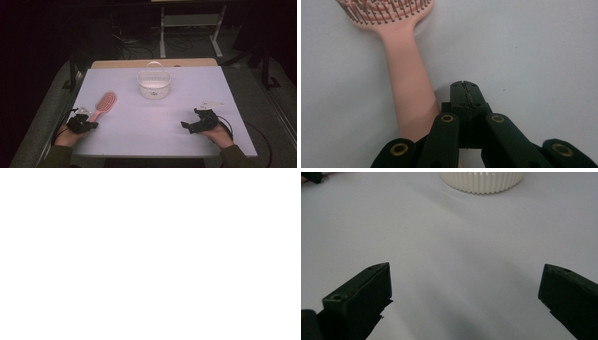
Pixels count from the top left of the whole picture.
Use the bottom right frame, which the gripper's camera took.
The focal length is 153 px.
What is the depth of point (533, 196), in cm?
21.1
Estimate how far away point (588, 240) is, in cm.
16.0
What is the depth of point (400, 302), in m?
0.15
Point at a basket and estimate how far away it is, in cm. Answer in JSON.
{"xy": [481, 181], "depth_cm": 20.8}
